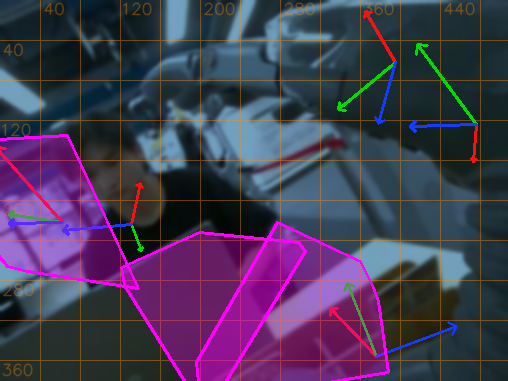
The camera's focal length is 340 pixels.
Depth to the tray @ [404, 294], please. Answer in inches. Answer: About 9.7 inches.
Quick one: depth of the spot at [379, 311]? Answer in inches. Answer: About 9.7 inches.
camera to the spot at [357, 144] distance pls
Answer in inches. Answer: About 78.9 inches.
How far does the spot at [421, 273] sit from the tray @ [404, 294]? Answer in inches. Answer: About 0.8 inches.
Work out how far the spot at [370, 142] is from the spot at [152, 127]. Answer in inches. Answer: About 86.1 inches.
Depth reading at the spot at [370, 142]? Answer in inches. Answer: About 78.6 inches.
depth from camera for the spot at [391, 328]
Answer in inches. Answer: About 9.7 inches.
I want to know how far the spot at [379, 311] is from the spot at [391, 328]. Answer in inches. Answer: About 0.6 inches.
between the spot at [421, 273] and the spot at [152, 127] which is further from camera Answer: The spot at [152, 127].
